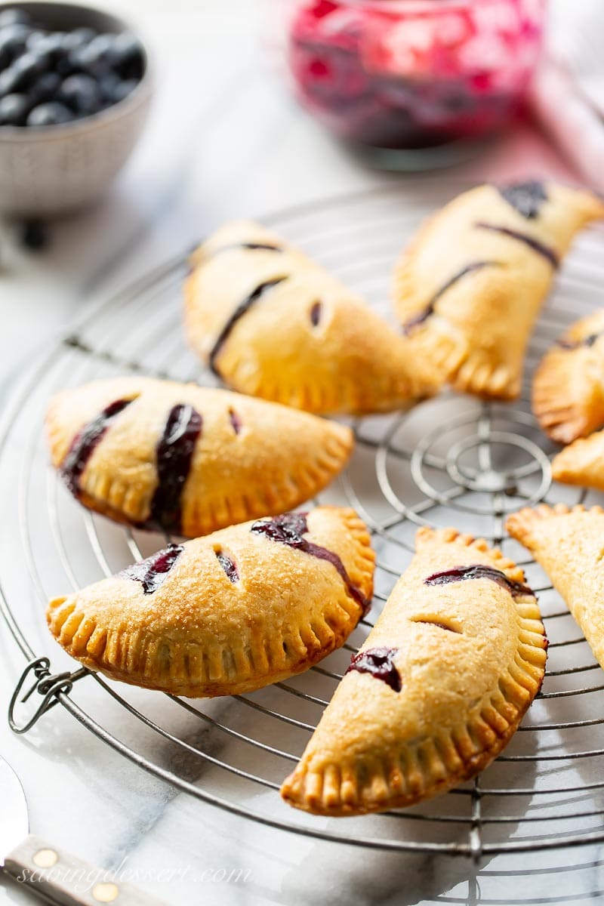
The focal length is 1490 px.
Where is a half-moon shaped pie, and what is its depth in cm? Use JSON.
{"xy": [226, 607], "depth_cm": 50.5}
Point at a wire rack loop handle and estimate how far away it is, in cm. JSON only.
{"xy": [42, 688], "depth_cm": 50.7}
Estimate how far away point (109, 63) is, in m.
0.708
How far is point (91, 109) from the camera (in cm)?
69.3
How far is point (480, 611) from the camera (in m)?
0.502
